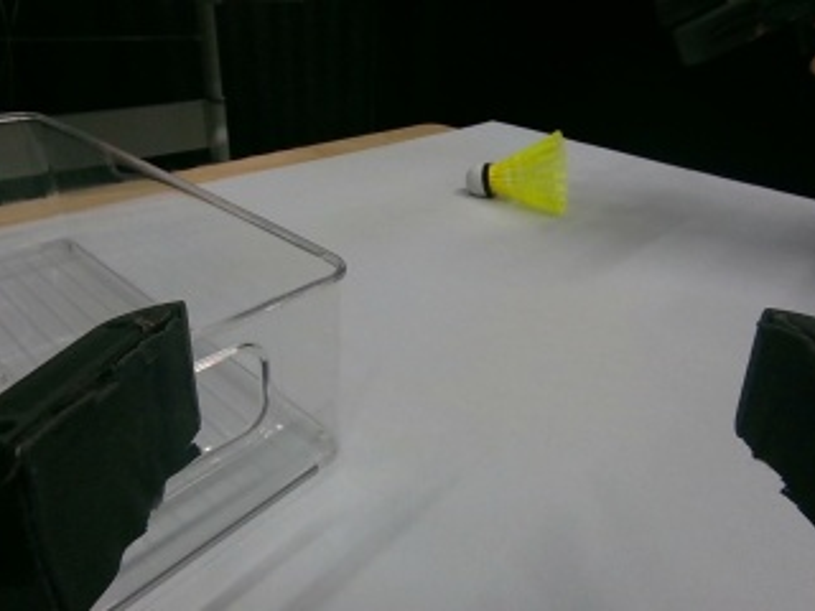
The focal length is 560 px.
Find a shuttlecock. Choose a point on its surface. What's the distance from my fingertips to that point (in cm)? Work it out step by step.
Where the fingertips would meet: pixel (462, 342), depth ≈ 11.4 cm
Shuttlecock: pixel (525, 176), depth ≈ 44.5 cm
Ahead = object depth − fingertip depth = 44.5 − 11.4 = 33.1 cm
Right of the fingertips ≈ 7.9 cm
Down from the fingertips ≈ -11.2 cm
Straight-line distance = √(ahead² + right² + down²) = √(33.1² + 7.9² + (-11.2)²) = 35.8 cm
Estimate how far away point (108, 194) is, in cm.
27.9
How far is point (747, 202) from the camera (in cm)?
50.8
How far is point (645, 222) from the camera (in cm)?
44.7
